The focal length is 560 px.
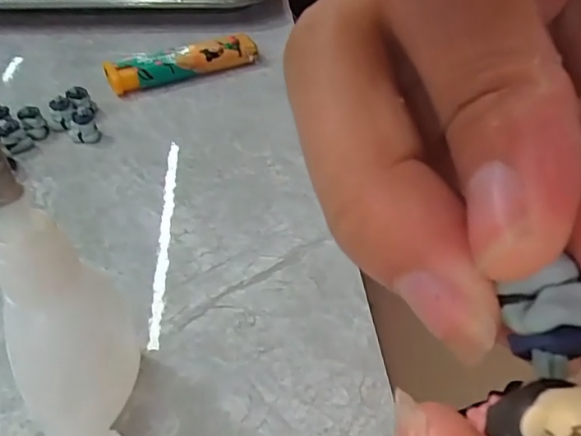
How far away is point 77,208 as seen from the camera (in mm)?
214

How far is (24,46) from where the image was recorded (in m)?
0.312

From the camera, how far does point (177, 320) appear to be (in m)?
0.176

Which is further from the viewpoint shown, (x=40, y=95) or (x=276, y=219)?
(x=40, y=95)

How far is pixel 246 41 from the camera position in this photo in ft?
0.974

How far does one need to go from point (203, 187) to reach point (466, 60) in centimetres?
16.6

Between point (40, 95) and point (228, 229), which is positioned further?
point (40, 95)

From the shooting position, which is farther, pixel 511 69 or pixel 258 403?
pixel 258 403

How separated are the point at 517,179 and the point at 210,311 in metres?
0.131

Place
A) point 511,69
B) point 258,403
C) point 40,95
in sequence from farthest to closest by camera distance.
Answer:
point 40,95 > point 258,403 > point 511,69

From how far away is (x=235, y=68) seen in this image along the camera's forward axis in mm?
294

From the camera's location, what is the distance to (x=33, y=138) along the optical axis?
243mm

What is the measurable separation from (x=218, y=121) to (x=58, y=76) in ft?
0.302

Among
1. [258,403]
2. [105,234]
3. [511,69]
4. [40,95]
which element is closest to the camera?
[511,69]

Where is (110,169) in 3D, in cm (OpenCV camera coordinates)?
(-7.5, -2.0, 23.2)

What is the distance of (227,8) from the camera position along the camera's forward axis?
0.331 m

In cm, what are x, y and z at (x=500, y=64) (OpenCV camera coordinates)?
(2.5, -1.8, 6.5)

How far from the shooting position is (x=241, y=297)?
18.3cm

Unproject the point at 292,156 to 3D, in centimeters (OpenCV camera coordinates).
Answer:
(0.1, -2.6, 24.0)

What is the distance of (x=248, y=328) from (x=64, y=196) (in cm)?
9.8

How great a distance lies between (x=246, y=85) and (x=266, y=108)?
25mm

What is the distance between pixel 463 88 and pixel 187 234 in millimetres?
150

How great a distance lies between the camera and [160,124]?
10.09 inches
